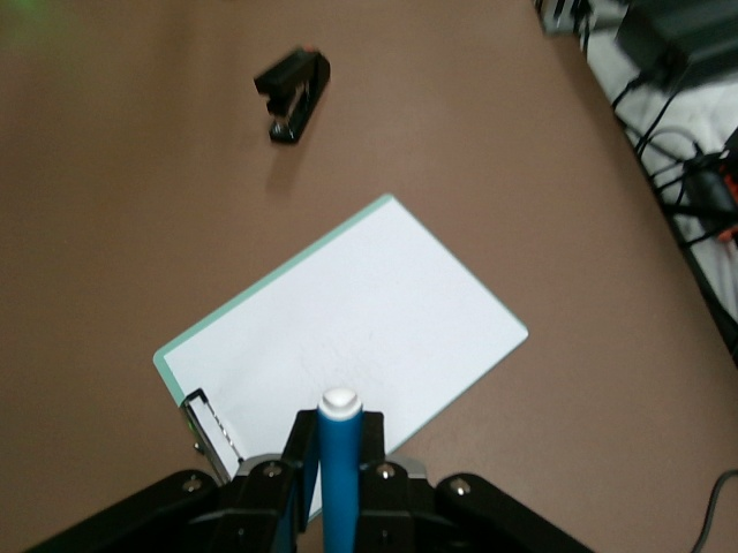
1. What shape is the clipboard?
Rectangular with rounded corners
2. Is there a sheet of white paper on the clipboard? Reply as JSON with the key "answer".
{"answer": "yes"}
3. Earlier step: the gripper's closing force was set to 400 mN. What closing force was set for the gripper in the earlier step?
The gripper's closing force was set to 400 mN.
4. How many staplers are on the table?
One stapler
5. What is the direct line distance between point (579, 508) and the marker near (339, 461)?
30.8 cm.
